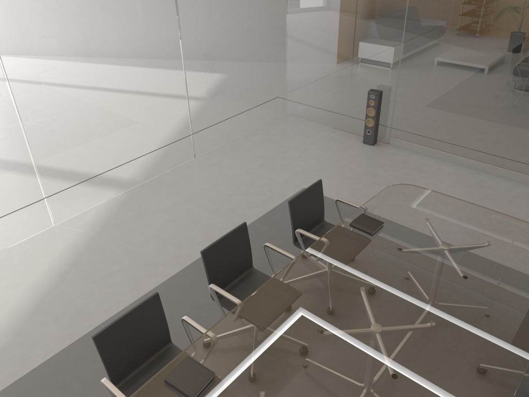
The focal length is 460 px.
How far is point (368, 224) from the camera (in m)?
3.199
